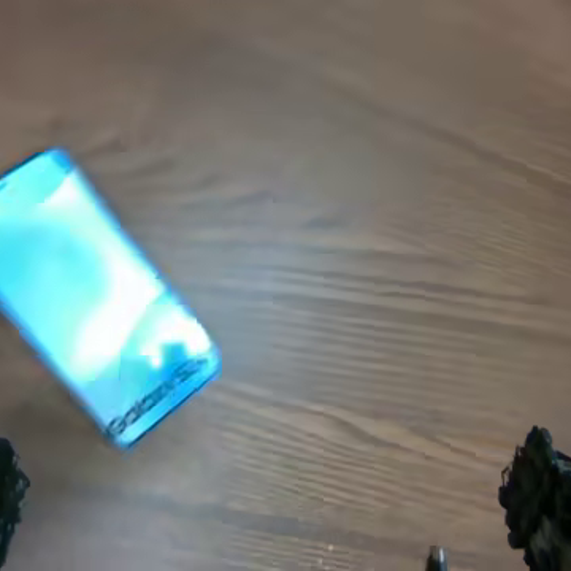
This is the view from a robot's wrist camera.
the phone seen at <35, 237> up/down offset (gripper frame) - down: 1.0 inches
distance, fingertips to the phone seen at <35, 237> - 8.9 inches
